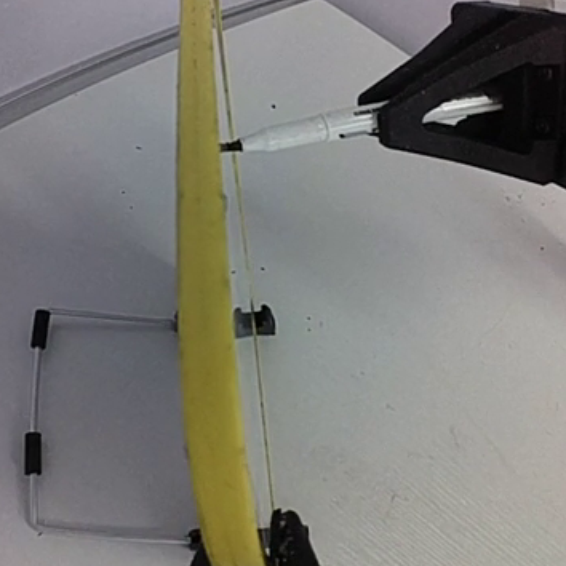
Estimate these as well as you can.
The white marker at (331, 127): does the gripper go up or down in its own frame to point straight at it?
It's up.
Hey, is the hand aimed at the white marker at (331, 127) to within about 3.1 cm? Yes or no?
No
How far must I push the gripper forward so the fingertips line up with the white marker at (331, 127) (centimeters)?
Around 11.6 cm forward.
